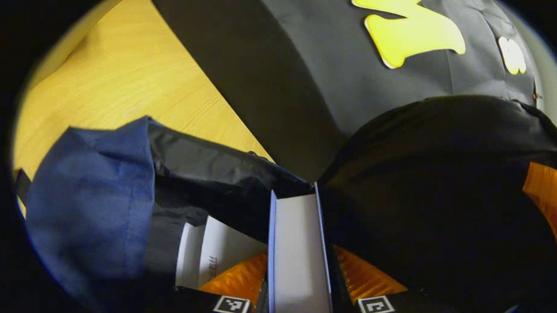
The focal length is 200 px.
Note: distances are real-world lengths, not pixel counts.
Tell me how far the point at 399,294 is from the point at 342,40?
0.43 m

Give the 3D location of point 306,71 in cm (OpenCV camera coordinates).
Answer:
(4.9, -19.6, 35.1)

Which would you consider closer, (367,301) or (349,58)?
(367,301)

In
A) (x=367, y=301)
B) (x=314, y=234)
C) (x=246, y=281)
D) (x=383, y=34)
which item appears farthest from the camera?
(x=383, y=34)

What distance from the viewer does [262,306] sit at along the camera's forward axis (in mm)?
68

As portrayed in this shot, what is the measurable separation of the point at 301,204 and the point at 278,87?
307 millimetres

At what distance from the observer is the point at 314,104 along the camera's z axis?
15.55 inches

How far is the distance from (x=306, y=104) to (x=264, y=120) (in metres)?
0.10

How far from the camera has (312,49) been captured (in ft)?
1.05

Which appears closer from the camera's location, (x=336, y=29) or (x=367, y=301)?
(x=367, y=301)

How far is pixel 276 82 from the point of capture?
1.201 ft

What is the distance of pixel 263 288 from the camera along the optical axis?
83 millimetres

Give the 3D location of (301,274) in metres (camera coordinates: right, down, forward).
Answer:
(0.011, 0.081, 0.096)

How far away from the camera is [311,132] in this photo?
433 millimetres

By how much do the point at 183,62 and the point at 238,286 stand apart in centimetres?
40.2

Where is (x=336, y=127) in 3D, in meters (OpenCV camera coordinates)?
(0.132, -0.076, 0.423)

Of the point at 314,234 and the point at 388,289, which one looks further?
the point at 314,234

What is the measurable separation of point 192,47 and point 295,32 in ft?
0.66

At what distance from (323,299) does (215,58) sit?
0.42 metres

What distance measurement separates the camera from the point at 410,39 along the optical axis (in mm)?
274

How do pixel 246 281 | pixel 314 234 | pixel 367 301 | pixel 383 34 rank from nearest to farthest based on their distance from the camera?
pixel 367 301, pixel 246 281, pixel 314 234, pixel 383 34

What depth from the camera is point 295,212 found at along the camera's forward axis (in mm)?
137

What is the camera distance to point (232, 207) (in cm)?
17.4
